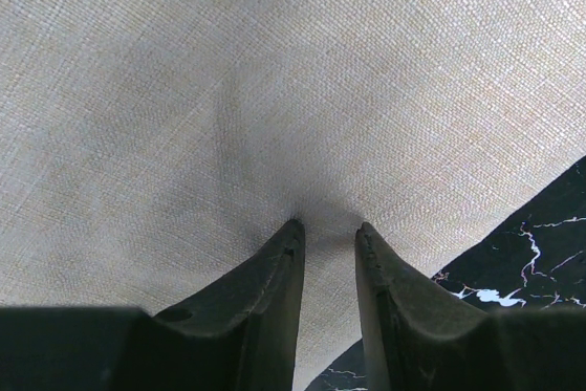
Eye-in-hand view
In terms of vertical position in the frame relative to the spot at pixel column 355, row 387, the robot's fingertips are further up.
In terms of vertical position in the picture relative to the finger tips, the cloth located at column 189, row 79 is further up.
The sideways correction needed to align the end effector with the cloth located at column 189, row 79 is 3 cm left.
